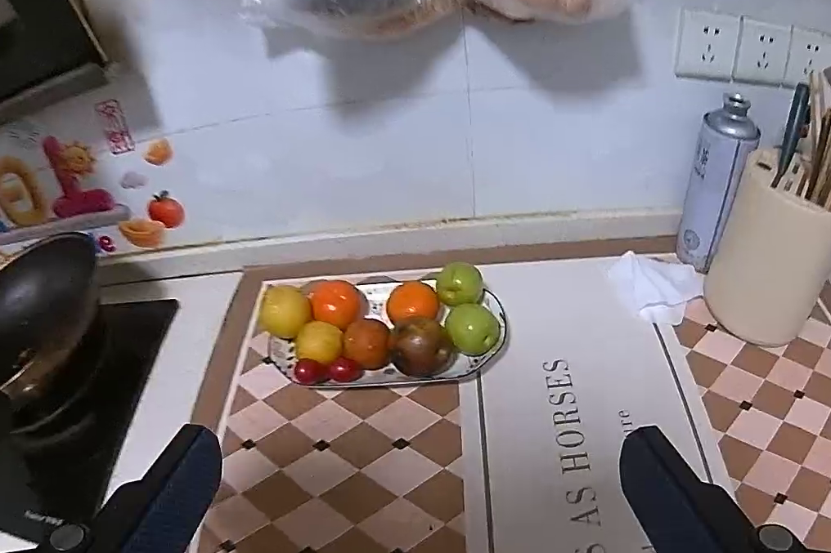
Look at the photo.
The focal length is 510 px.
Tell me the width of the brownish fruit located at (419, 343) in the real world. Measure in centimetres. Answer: Approximately 6.6 centimetres
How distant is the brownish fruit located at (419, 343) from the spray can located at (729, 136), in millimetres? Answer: Approximately 440 millimetres
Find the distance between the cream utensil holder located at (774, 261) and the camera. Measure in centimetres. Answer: Approximately 45.9 centimetres
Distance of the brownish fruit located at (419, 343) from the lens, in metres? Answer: Approximately 0.509 metres
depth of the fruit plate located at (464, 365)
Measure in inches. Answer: Approximately 21.6 inches
